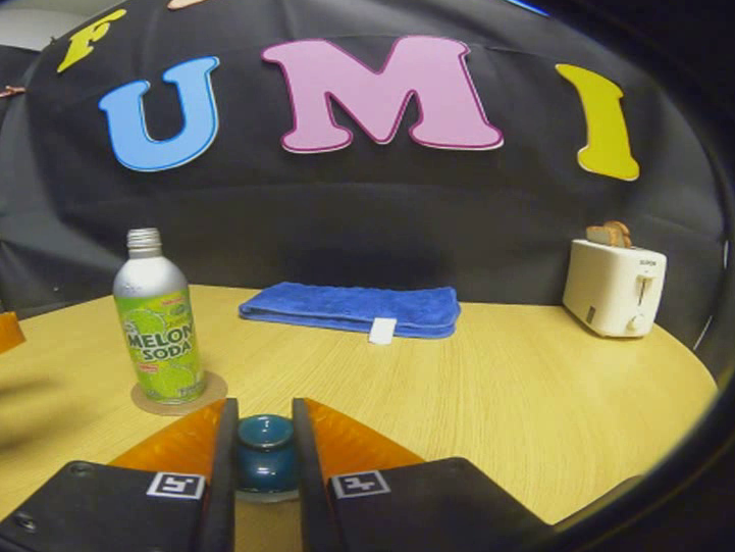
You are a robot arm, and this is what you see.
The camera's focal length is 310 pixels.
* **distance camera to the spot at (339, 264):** 56.2 cm.
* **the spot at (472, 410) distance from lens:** 24.9 cm.
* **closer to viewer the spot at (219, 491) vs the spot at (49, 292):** The spot at (219, 491).
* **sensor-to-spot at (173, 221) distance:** 55.5 cm.
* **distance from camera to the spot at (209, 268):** 60.9 cm.
